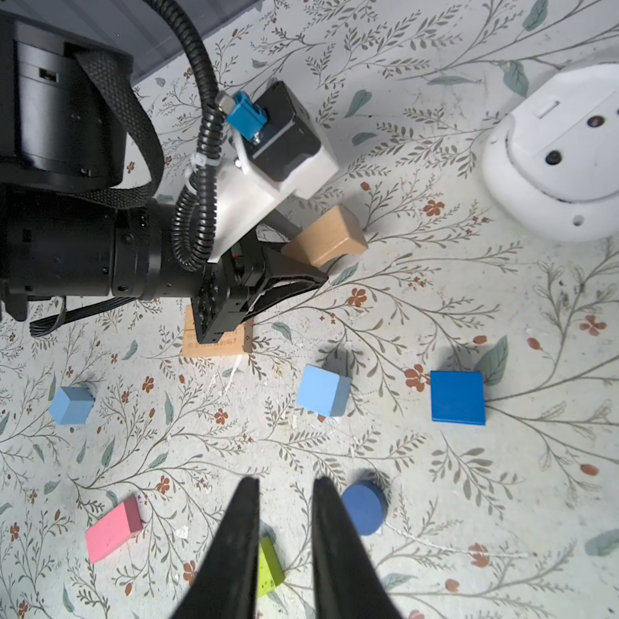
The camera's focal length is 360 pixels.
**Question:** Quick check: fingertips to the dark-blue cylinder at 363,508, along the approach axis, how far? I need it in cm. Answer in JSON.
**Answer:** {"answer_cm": 9.4}

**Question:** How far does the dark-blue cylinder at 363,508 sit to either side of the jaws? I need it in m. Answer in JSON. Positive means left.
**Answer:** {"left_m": -0.055}

